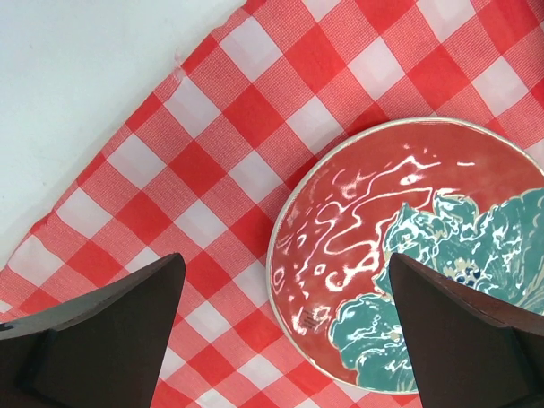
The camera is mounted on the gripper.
Q: If I pad the canvas so the plate at [436, 190] ends up centred, which side needs no padding, left or right?
A: right
B: left
A: B
Q: Is the plate at [436, 190] closer to the image's right edge than to its left edge?
A: no
B: yes
A: B
